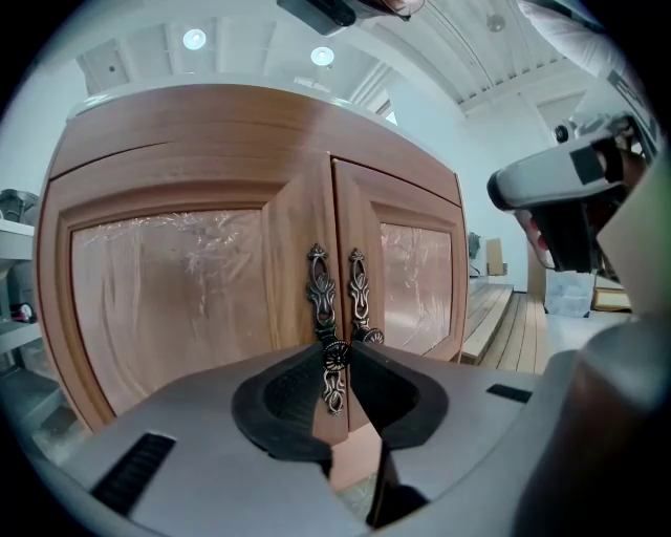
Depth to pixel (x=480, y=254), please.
That's 1.74 m.
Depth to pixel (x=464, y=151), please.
That's 1.77 m.
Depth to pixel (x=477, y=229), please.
That's 1.86 m.
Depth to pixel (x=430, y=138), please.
That's 2.23 m.
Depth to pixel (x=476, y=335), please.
That's 0.60 m.
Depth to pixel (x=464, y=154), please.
That's 1.79 m.
